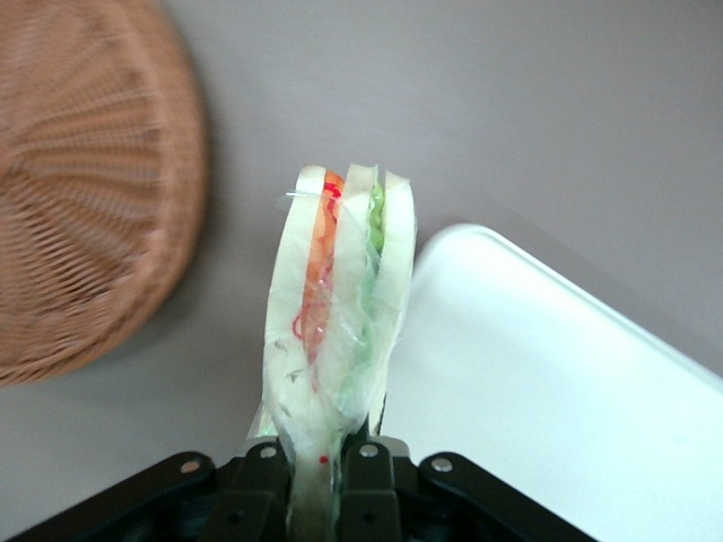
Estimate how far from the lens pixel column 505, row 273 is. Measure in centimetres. 31.4 cm.
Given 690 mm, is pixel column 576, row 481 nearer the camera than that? Yes.
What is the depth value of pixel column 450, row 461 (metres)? 0.110 m.
